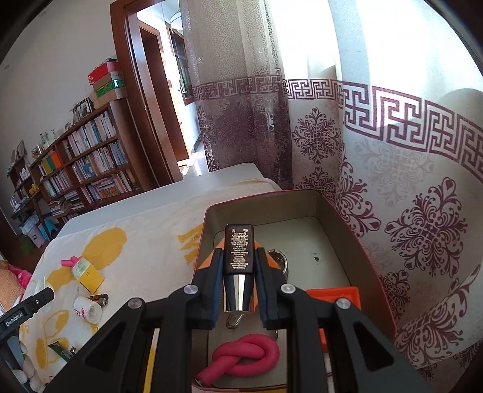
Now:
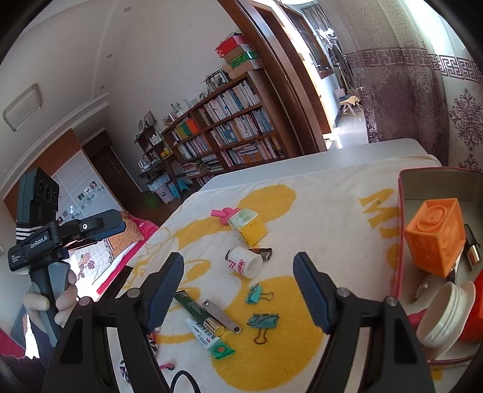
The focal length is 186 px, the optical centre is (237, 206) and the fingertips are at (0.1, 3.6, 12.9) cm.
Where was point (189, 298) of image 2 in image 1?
[61, 347]
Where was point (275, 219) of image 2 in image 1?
[110, 264]
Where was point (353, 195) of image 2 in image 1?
[174, 232]
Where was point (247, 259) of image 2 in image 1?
[86, 307]
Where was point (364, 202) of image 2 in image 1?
[182, 239]
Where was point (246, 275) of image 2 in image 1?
[91, 321]
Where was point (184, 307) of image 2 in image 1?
[61, 356]
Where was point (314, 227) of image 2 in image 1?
[139, 269]
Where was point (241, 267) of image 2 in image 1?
[84, 315]
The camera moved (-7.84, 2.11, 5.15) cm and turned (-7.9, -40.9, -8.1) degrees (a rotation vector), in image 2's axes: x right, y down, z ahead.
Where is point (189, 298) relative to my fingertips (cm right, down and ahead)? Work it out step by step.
In image 1: (61, 347)
Lens distortion: too large to triangulate
Depth by eye ≈ 26.0 cm
Right of the camera ≈ -7.6 cm
Down from the camera ≈ 14.5 cm
From the fingertips = (right, down, depth) - fingertips = (-7.6, 14.5, 26.0) - (0.1, 3.6, 12.9) = (-7.7, 10.9, 13.1) cm
Would closing now pinch that exact spot? no
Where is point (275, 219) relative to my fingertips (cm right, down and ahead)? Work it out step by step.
In image 1: (110, 264)
Lens distortion: too large to triangulate
Depth by eye ≈ 34.8 cm
Right of the camera = (x - centre x) · depth / focal length = (275 - 237) · 34.8 / 186 = 7.1 cm
Down from the camera = (y - centre y) · depth / focal length = (219 - 206) · 34.8 / 186 = 2.4 cm
From the fingertips = (right, down, depth) - fingertips = (7.1, 2.4, 34.8) - (0.1, 3.6, 12.9) = (7.0, -1.2, 21.9) cm
Would closing now pinch that exact spot? no
